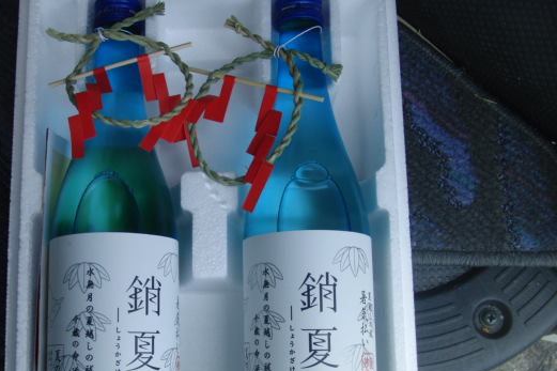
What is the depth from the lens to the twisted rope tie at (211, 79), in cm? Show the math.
Edges: (46, 29), (290, 141)
Real size parallel to the image plane ≈ 15.3 cm
Apparent size = √((290 − 46)² + (141 − 29)²) = 268 px
Focal length ≈ 730 px
Distance = focal length × real size ÷ apparent size = 730 × 15.3 ÷ 268 = 41.7 cm
